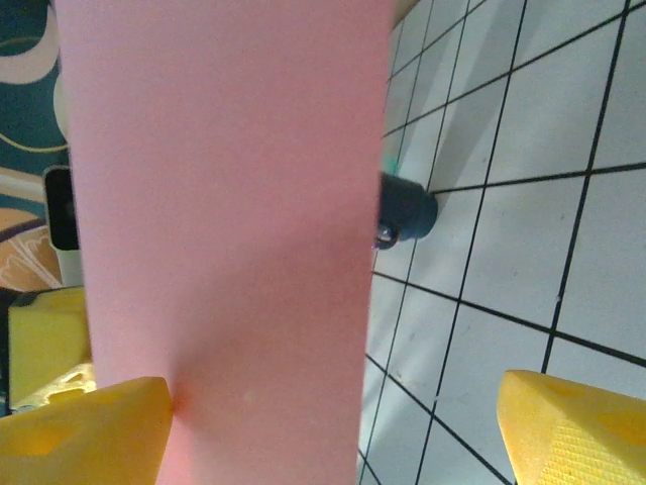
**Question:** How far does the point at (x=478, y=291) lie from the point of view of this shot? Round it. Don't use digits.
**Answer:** Thirty-two centimetres

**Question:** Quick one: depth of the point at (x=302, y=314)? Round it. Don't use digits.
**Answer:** Ten centimetres

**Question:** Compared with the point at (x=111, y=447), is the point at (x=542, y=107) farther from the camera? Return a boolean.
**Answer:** True

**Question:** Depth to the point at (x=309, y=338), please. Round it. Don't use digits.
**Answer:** Ten centimetres

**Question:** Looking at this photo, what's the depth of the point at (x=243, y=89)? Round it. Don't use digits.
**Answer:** Nine centimetres

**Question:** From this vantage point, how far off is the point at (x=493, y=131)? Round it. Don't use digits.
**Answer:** Thirty-four centimetres

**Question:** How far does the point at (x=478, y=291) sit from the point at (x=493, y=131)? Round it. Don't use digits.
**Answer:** Fourteen centimetres

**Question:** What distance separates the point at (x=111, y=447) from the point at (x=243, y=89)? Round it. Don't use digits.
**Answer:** Eight centimetres

